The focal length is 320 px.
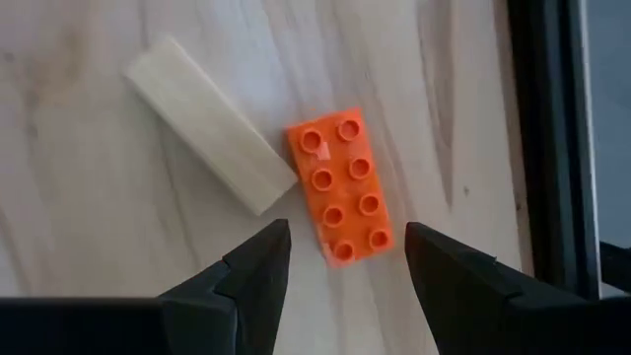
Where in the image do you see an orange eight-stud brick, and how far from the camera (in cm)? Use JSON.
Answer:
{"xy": [340, 187], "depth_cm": 13.6}

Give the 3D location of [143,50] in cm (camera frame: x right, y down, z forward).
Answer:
(-7.4, -5.4, 13.3)

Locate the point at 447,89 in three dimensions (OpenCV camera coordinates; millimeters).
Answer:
(64, -46, 162)

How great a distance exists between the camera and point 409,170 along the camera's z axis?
163 mm

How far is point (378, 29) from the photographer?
0.151 m

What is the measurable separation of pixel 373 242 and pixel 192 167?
8.6cm

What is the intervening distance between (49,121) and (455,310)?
161 mm

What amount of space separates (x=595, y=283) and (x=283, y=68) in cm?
20.7

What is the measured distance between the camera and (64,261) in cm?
13.7

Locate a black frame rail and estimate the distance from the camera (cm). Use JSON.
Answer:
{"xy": [547, 139], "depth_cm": 16.5}

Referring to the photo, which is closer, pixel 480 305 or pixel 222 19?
pixel 480 305

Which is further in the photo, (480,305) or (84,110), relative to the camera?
(84,110)

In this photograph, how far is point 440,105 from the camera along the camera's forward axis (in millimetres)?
162

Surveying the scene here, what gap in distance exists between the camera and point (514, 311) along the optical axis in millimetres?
55

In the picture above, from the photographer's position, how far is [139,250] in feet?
0.467

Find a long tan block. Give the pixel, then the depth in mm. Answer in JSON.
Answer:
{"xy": [212, 139], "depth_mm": 134}

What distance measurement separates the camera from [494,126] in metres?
0.170

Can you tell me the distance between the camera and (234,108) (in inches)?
5.31

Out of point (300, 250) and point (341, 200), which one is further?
point (300, 250)

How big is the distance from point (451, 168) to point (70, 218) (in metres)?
0.179
